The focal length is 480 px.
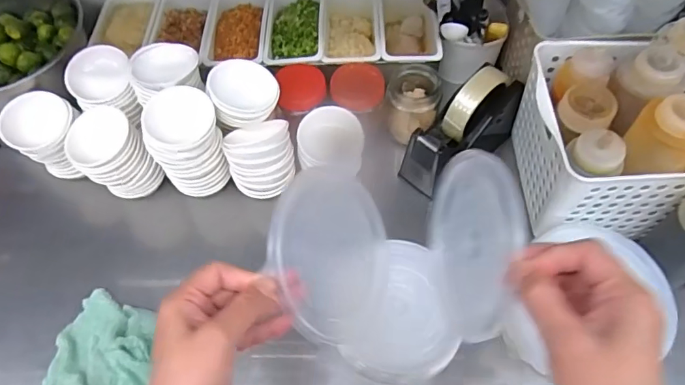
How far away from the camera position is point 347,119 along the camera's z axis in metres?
0.550

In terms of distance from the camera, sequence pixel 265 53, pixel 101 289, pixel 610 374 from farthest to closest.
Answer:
1. pixel 265 53
2. pixel 101 289
3. pixel 610 374

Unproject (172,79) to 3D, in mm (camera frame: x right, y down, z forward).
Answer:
(-189, -125, 536)

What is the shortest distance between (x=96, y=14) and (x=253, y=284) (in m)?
0.549

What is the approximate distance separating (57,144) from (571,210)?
55.6cm

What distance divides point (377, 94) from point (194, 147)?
8.57 inches

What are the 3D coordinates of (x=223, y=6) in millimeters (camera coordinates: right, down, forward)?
(-164, -256, 663)

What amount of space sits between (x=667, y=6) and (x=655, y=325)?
44.1 cm

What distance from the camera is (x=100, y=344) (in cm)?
49.6

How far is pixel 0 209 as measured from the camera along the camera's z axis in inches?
23.48

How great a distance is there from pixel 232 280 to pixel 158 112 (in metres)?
0.268

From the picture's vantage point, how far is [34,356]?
50.3 cm

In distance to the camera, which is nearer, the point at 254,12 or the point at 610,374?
the point at 610,374

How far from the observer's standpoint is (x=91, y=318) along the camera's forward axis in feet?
1.686

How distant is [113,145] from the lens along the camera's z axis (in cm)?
53.8

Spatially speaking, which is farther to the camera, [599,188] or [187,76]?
[187,76]

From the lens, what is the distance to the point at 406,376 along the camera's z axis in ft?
1.520

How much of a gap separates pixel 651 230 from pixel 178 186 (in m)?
0.517

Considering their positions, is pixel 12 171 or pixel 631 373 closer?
pixel 631 373

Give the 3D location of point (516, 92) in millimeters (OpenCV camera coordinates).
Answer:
(209, -120, 580)

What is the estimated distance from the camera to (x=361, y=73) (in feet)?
1.879

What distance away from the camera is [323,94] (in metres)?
0.573

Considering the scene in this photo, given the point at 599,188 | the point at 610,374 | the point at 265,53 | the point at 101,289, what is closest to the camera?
the point at 610,374
